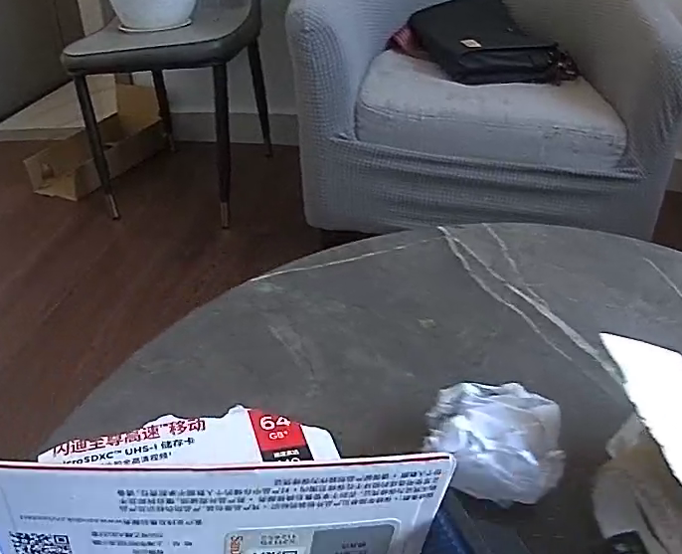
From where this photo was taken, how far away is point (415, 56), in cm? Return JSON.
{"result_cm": 124.2}
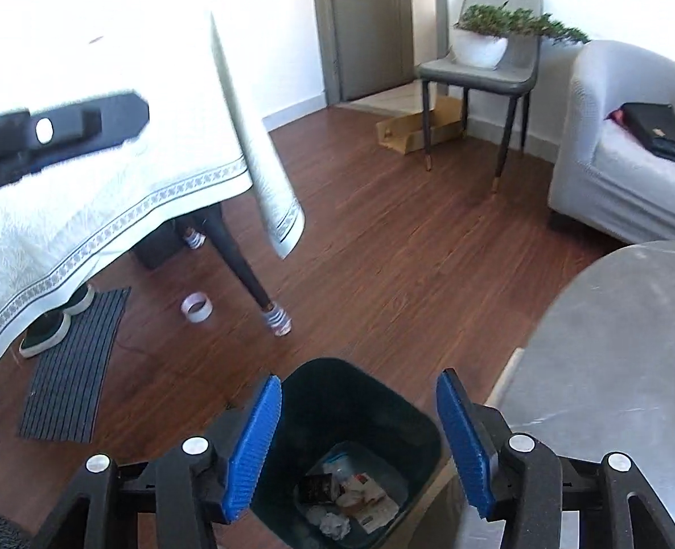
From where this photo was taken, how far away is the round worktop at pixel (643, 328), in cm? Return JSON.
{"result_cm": 15.6}
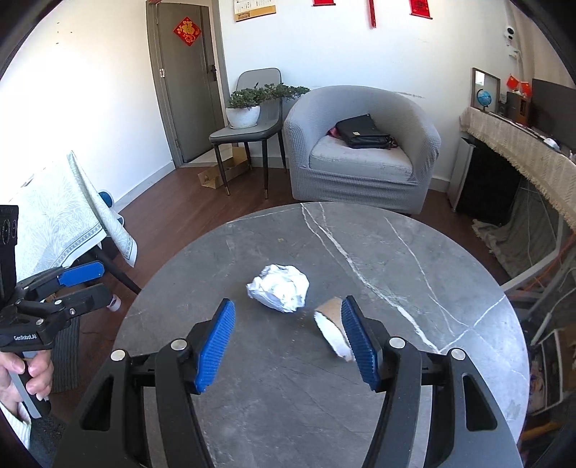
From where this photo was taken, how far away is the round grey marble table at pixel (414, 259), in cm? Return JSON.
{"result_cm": 24.4}
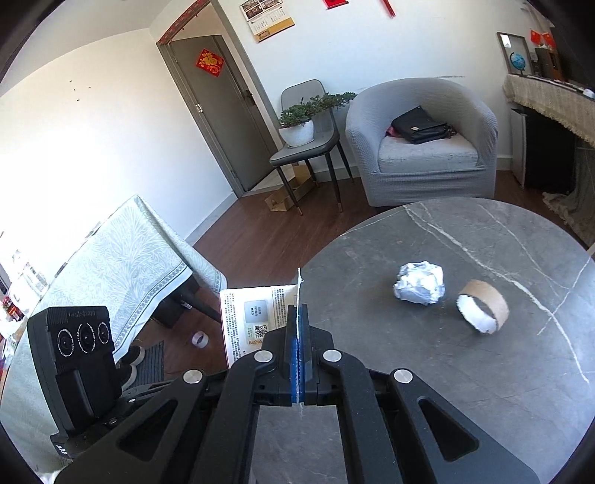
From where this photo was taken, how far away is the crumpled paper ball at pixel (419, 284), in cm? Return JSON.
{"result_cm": 18.9}
